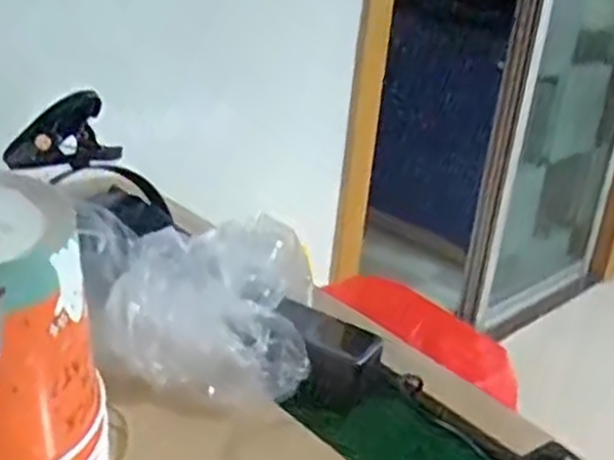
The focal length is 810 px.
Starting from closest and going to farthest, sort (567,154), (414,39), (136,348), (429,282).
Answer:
(136,348)
(414,39)
(567,154)
(429,282)

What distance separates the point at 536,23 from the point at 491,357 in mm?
1157

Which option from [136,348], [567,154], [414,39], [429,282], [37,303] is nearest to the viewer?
[37,303]

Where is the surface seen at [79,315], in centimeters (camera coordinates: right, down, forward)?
(-13.3, 5.0, 47.4)

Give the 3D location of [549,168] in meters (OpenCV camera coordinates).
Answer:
(0.682, -0.174, 2.276)

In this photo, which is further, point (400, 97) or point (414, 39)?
point (400, 97)

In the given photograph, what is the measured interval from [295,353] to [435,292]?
1.928m

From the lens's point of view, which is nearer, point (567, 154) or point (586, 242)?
point (567, 154)

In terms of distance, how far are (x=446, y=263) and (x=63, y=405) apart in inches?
82.76

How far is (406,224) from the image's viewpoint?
247.6 cm

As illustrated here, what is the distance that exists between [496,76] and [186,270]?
1.558 m

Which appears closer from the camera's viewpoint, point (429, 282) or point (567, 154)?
point (567, 154)

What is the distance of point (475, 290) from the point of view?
8.353 ft

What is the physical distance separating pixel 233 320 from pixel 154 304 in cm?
6.6

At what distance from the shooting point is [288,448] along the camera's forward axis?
60.2 cm

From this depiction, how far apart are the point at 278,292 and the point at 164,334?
0.097m

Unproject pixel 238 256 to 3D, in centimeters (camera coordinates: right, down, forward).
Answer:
(-5.7, 2.2, 68.0)

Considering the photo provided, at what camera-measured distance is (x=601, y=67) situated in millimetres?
2106

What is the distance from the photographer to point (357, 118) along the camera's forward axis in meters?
1.641

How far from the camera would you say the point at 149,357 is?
24.65 inches

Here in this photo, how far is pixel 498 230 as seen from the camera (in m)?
2.387

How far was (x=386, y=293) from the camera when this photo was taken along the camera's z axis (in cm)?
114.0

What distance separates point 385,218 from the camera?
2.467 m
